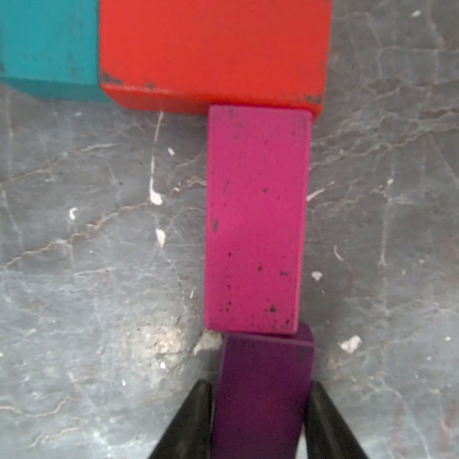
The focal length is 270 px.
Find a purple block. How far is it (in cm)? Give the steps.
Position in the image: (262, 405)
Endpoints: (217, 397), (306, 407)
Apparent size = √((306 - 217)² + (407 - 397)²) = 90 px
Physical size ≈ 2.7 cm
Depth = focal length × physical size / apparent size = 270 × 2.7 / 90 = 8.1 cm
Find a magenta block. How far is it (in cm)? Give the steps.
Position in the image: (256, 217)
Endpoints: (206, 216), (305, 223)
Apparent size = √((305 - 206)² + (223 - 216)²) = 99 px
Physical size ≈ 2.8 cm
Depth = focal length × physical size / apparent size = 270 × 2.8 / 99 = 7.6 cm
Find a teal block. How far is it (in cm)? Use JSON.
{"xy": [43, 41], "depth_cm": 6.9}
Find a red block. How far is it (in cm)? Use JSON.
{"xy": [215, 50], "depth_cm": 6.9}
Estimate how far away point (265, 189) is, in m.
0.076
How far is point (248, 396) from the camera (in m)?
0.082
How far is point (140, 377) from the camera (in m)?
0.099
